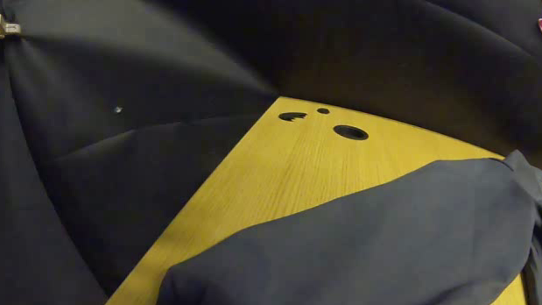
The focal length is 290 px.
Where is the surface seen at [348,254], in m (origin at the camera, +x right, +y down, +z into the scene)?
(0.055, 0.076, 0.176)

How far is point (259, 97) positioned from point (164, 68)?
0.191 m

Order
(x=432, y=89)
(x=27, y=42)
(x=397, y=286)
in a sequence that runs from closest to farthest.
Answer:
(x=397, y=286) < (x=27, y=42) < (x=432, y=89)

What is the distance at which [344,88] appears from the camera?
19.62 inches

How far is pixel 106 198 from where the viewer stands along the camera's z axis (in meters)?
0.445

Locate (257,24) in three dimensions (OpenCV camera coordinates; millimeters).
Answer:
(-13, -252, 436)

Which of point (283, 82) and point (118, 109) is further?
point (283, 82)

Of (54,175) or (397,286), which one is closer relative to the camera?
(397,286)

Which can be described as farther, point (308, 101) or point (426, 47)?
point (308, 101)

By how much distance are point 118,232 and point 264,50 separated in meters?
0.473

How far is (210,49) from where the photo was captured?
18.54 inches

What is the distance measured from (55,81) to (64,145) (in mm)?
132

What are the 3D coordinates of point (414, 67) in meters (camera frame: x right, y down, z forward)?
(0.248, -0.177, 0.421)

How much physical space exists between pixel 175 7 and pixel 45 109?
29.6 centimetres

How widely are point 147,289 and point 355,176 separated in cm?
25.3

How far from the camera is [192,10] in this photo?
1.395 feet

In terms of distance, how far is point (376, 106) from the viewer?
50.6 centimetres

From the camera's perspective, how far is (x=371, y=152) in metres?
0.379

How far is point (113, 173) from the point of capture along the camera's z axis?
0.450 m

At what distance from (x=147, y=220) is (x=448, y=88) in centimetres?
63.4

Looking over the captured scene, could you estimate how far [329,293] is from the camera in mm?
147

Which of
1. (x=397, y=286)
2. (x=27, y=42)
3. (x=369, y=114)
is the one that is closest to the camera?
(x=397, y=286)

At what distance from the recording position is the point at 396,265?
0.172 m
